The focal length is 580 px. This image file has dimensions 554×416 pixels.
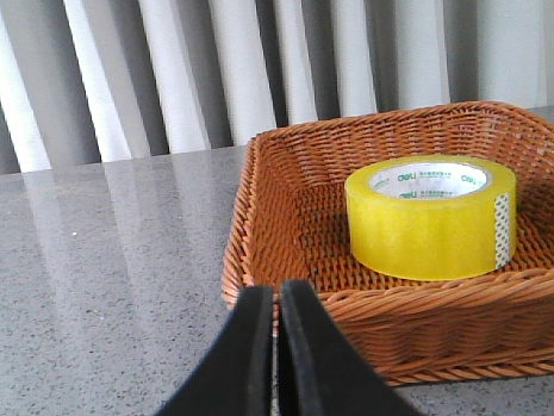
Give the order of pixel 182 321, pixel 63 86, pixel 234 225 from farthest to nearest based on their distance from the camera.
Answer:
pixel 63 86 → pixel 182 321 → pixel 234 225

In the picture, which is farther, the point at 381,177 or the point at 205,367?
the point at 381,177

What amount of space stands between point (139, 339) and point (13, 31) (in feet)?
1.675

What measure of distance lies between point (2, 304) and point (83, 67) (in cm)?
38.1

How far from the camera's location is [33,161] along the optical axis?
787 mm

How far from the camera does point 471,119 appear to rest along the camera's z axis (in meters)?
0.541

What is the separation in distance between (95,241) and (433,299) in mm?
362

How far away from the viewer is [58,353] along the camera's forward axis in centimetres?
38.0

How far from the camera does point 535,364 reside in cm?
29.6

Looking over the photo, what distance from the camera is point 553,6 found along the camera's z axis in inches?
28.25

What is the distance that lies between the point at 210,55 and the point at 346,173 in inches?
12.36

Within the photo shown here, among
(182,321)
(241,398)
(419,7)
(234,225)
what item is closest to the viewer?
(241,398)

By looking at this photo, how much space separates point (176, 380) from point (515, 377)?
18.0 centimetres

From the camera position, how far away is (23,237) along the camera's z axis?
0.573m

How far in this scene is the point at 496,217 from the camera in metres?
0.351

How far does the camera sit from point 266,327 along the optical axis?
96mm

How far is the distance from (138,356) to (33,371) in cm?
6.4

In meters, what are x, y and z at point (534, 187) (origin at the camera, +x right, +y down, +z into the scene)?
(0.193, -0.015, 0.437)

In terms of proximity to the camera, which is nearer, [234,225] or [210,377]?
[210,377]

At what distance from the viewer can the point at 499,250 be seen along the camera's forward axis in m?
0.361

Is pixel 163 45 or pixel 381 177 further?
pixel 163 45

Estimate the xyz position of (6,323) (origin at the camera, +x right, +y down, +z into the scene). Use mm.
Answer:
(-191, 81, 425)

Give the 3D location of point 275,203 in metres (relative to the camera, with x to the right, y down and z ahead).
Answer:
(-0.001, -0.004, 0.452)
